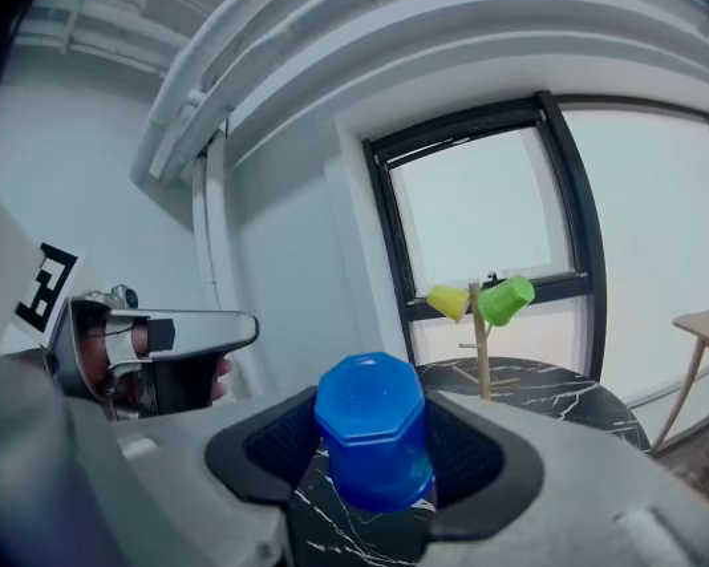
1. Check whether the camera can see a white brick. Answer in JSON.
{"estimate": false}
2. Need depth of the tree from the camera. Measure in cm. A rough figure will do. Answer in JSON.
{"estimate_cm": 33}
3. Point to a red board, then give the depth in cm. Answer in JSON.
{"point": null, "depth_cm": null}
